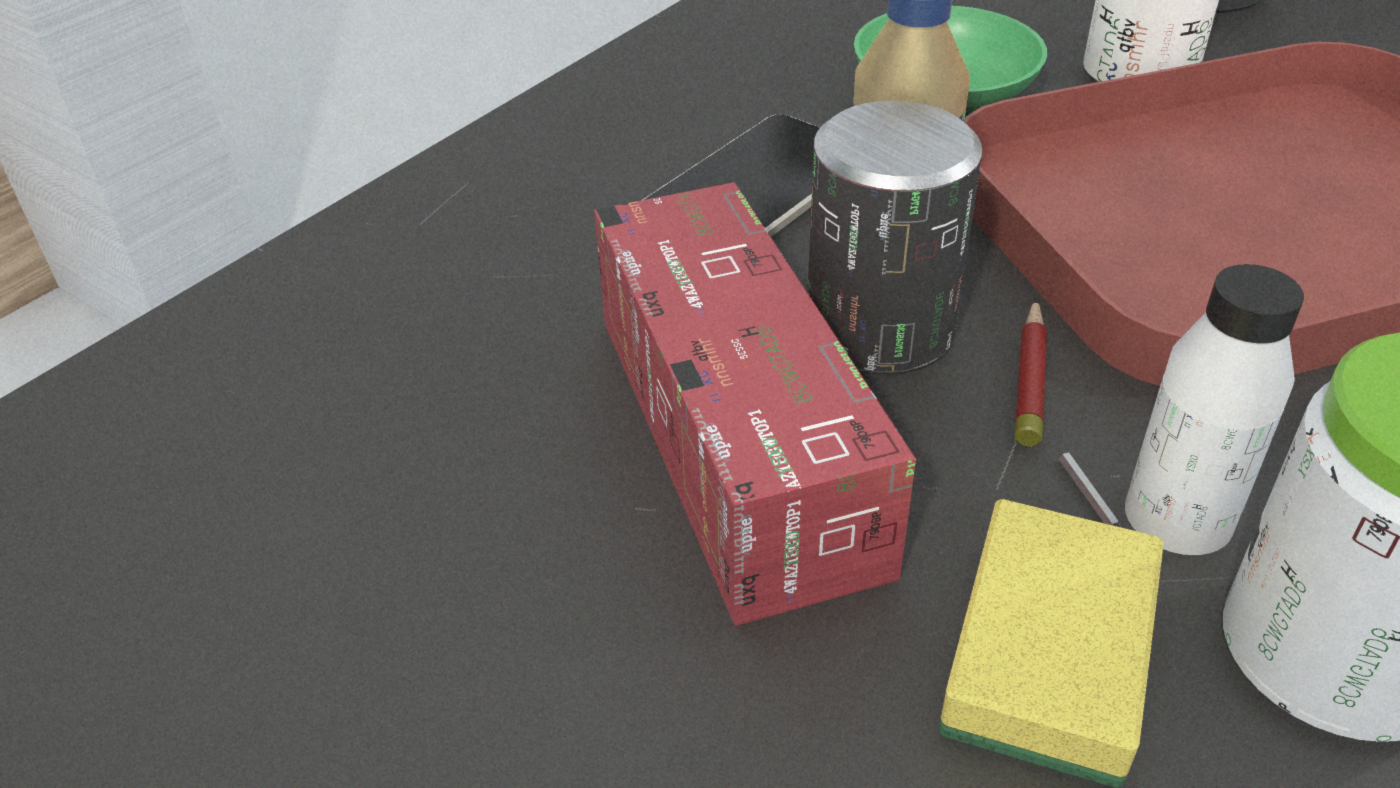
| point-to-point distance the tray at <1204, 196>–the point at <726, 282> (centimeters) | 33 |
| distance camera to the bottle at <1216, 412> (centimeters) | 45 |
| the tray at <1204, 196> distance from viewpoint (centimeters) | 69 |
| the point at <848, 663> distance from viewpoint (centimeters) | 46 |
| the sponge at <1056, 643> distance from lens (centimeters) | 43 |
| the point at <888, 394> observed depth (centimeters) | 57 |
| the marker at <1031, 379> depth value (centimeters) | 56 |
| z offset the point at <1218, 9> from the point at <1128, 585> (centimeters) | 41 |
